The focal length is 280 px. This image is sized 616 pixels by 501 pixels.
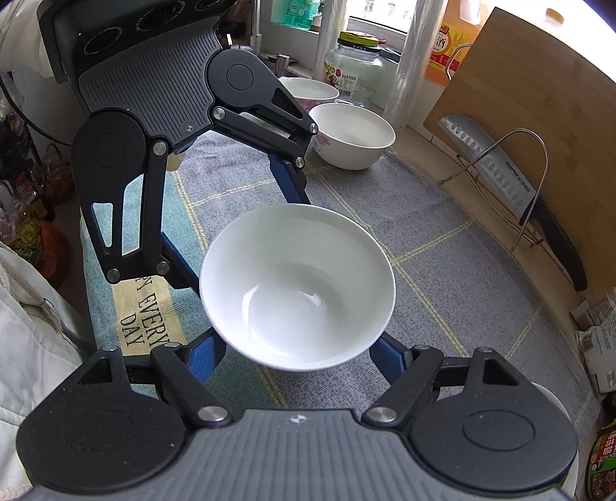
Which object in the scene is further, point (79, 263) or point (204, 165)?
point (79, 263)

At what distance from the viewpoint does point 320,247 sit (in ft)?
0.59

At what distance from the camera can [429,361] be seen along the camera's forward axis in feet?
0.28

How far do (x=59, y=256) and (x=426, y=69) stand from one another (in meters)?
1.49

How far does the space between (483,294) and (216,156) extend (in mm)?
346

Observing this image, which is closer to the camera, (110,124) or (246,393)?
(110,124)

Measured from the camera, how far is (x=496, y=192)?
0.30m

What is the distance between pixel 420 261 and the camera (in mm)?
272

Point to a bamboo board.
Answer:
[539,115]

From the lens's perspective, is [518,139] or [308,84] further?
[308,84]

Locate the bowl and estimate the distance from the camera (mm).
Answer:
(296,285), 181 mm

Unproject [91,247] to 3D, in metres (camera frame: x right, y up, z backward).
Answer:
(-0.203, 0.016, -0.231)

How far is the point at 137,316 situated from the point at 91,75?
6.85 inches

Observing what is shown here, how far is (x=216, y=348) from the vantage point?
12.6 cm

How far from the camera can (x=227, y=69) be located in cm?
13.7

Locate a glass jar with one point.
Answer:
(354, 65)

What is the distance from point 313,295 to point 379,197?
0.626 ft

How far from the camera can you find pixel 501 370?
0.227ft

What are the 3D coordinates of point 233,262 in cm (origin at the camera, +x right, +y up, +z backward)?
(-3.6, 0.0, -16.3)

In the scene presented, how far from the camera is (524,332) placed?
23.3 centimetres
